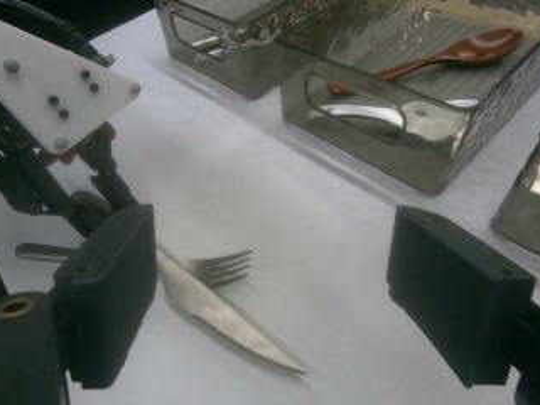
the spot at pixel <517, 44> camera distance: 35.2 cm
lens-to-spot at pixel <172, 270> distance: 24.4 cm
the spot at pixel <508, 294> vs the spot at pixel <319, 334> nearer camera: the spot at pixel <508, 294>
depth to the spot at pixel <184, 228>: 26.9 cm
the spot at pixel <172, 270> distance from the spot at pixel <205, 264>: 2.2 cm
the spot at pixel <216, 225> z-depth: 26.9 cm
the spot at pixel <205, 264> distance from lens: 24.6 cm
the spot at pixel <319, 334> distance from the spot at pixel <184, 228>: 12.1 cm
